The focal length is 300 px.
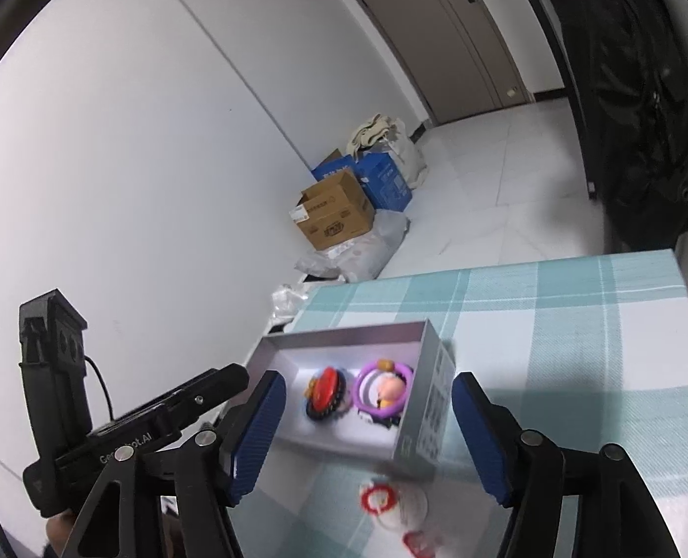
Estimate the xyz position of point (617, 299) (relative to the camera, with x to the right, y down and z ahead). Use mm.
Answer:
(211, 12, 165)

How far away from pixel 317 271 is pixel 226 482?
1.177 meters

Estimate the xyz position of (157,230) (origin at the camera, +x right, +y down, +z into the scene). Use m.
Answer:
(-0.626, -0.170, 0.876)

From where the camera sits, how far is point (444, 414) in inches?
7.59

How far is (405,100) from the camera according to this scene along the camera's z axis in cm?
212.1

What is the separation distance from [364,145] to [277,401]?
1427mm

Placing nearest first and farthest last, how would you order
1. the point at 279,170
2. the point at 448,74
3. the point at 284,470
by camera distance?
the point at 284,470, the point at 279,170, the point at 448,74

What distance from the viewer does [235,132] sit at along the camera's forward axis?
108.9 centimetres

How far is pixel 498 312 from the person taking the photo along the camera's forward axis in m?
0.236

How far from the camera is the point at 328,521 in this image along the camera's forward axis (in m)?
0.176

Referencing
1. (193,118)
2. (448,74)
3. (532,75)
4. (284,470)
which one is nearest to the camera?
(284,470)

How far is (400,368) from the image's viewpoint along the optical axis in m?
0.230

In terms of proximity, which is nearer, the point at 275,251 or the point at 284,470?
the point at 284,470

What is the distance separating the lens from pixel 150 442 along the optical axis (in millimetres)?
108

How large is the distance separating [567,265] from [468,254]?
0.764m

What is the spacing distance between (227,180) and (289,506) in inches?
43.79

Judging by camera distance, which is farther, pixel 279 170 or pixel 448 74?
pixel 448 74

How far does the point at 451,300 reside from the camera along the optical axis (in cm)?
28.1

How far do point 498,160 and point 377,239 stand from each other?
0.793m

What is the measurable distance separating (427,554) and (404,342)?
0.156m

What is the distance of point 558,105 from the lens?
56.31 inches

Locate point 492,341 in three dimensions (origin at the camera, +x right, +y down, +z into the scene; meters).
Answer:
(0.119, 0.049, 0.220)

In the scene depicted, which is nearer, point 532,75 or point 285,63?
point 285,63
